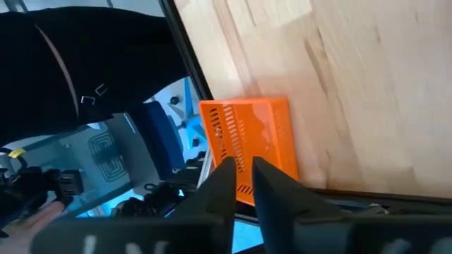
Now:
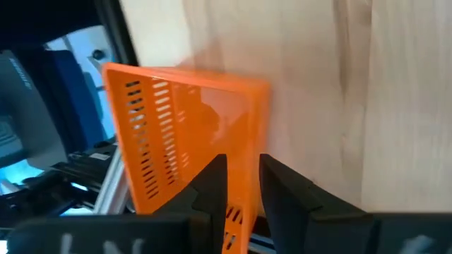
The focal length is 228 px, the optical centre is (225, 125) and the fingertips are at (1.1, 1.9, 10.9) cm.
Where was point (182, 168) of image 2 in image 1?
[246, 162]
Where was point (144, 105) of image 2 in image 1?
[220, 122]
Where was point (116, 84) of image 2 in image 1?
[205, 112]
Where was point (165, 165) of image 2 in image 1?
[236, 159]
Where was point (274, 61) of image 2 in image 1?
[286, 85]
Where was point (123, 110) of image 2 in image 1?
[210, 125]
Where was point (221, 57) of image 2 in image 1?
[259, 88]
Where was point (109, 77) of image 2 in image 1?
[201, 108]
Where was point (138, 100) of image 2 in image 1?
[216, 119]
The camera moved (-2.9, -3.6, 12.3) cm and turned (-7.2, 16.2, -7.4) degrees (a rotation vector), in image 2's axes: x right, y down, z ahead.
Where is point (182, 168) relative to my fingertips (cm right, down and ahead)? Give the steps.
In image 1: (246, 162)
Lens distortion: small
With the camera's turn undone = (246, 162) rotated by (7.2, -16.2, 7.4) degrees = (178, 131)
Parallax in y = 131 − 168 = -37 px
Pixels from centre = 131 − 125 = 6 px
Depth = (focal length × move down − pixels from centre × move ahead) / parallax = (228 × (-3.6) − 6 × 12.3) / (-37) = (-820.8 − 73.8) / (-37) = -894.6 / (-37) = 24.2 cm
Right of the camera = (x − centre x) × depth / focal length = (182 − 225) × 24.2 / 228 = -4.6 cm
Down from the camera = (y − centre y) × depth / focal length = (168 − 125) × 24.2 / 228 = 4.6 cm
From the fingertips = (right, down, depth) − fingertips = (-4.6, 4.6, 24.2) − (1.1, 1.9, 10.9) = (-5.7, 2.7, 13.3) cm
Would the fingertips close on that exact spot? no
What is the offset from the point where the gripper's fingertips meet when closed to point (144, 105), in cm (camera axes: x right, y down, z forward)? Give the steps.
In image 1: (220, 122)
Lens distortion: small
With the camera's turn undone = (220, 122) rotated by (7.2, -16.2, 7.4) degrees = (155, 87)
Parallax in y = 87 − 105 = -18 px
Pixels from centre = 87 − 125 = -38 px
Depth = (focal length × move down − pixels from centre × move ahead) / parallax = (228 × (-3.6) − (-38) × 12.3) / (-18) = (-820.8 − (-467.4)) / (-18) = -353.4 / (-18) = 19.6 cm
Right of the camera = (x − centre x) × depth / focal length = (144 − 225) × 19.6 / 228 = -7.0 cm
Down from the camera = (y − centre y) × depth / focal length = (105 − 125) × 19.6 / 228 = -1.7 cm
From the fingertips = (right, down, depth) − fingertips = (-7.0, -1.7, 19.6) − (1.1, 1.9, 10.9) = (-8.1, -3.6, 8.7) cm
Would the fingertips close on that exact spot? no
